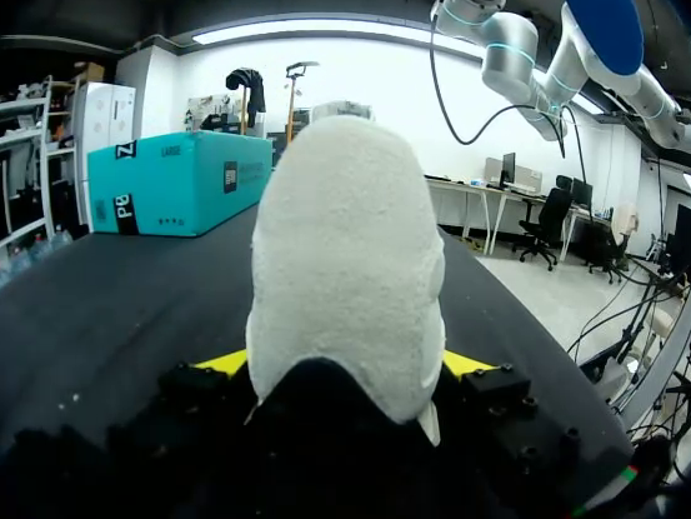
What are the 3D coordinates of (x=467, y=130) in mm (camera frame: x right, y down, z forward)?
(1516, -1586, 2720)

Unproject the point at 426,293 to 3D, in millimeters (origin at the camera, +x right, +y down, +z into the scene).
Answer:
(22, 9, 67)

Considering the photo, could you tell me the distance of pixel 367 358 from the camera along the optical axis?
0.212 ft

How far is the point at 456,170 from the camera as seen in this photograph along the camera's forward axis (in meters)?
2.933

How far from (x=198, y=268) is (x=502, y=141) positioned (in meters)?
3.670

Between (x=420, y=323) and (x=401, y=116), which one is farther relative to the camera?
(x=401, y=116)

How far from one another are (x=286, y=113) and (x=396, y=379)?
3.131 metres

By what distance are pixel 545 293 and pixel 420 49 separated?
3043 mm

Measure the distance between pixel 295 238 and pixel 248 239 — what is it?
0.317 metres

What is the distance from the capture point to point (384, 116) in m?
2.721

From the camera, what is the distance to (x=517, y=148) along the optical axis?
108.44 inches

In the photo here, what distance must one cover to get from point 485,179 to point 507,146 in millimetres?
601

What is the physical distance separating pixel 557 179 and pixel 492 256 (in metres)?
1.174

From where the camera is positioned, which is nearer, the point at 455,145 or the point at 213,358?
the point at 213,358

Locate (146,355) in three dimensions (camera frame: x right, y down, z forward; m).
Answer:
(-0.131, 0.064, 0.129)

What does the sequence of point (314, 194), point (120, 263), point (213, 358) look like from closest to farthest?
point (314, 194) < point (213, 358) < point (120, 263)

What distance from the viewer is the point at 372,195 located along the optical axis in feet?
0.211

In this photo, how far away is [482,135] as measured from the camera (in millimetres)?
2730

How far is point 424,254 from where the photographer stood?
0.068 m

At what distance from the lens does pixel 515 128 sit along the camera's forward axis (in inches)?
104.09

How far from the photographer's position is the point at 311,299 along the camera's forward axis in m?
0.066

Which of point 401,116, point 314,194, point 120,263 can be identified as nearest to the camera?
point 314,194

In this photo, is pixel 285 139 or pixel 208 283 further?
pixel 285 139
